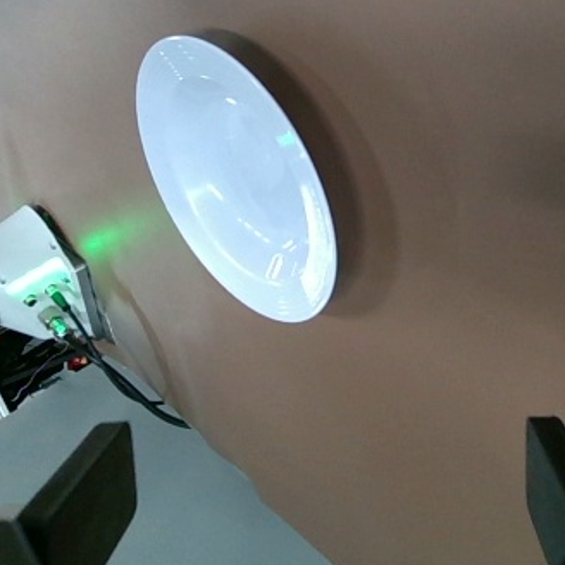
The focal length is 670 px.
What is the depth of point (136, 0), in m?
0.519
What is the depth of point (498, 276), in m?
0.365
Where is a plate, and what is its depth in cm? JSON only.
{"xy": [236, 178], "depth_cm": 50.9}
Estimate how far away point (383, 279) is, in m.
0.445
